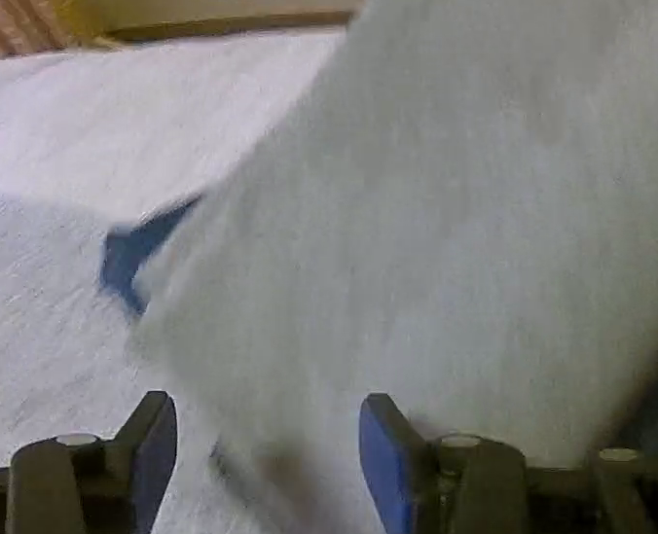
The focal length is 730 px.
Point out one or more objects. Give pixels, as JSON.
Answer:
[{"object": "dark yellowish-brown strip", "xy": [229, 26]}]

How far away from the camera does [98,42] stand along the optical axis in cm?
191.0

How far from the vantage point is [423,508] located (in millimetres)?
104

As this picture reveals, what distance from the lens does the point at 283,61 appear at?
497 mm

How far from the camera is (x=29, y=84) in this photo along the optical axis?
64.4 cm

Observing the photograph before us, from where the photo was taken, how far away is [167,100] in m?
0.520

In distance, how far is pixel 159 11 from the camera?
1822 millimetres

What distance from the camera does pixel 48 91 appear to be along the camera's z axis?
24.27 inches
